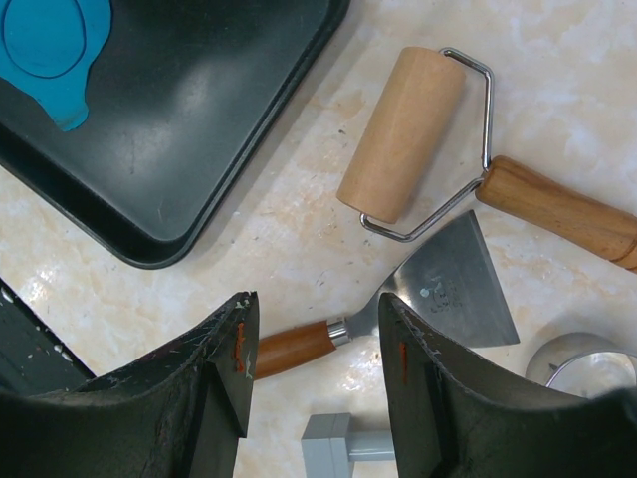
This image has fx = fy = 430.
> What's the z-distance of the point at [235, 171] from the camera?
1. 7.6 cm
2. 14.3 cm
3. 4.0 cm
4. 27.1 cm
4
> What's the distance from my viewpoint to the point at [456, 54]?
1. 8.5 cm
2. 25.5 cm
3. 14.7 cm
2
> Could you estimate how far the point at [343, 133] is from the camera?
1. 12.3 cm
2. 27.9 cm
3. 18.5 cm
2
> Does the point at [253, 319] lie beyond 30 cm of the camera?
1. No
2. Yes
1
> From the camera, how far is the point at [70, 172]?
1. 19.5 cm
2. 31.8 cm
2
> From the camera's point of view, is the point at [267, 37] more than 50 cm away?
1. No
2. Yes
1
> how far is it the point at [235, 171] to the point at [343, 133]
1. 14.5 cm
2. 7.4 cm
2
